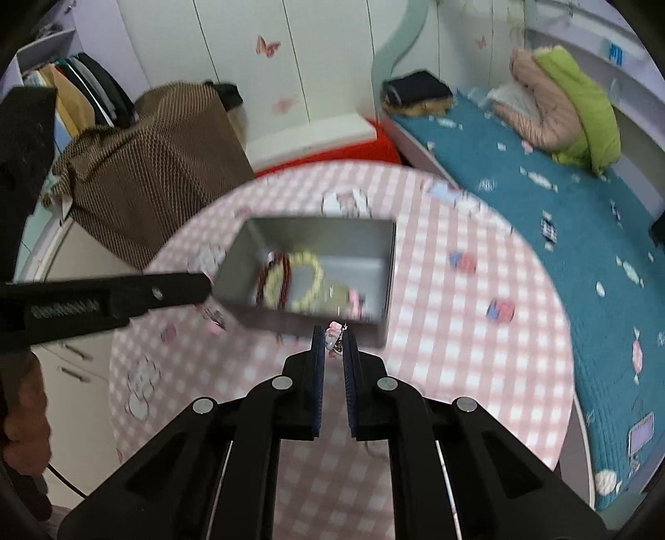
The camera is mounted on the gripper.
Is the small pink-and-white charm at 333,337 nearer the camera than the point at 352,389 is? no
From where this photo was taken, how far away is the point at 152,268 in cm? About 33.2 cm.
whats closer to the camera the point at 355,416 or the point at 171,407 The point at 355,416, by the look of it.
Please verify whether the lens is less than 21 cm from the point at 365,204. no
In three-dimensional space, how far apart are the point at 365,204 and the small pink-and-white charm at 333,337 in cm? I get 22.3 cm.
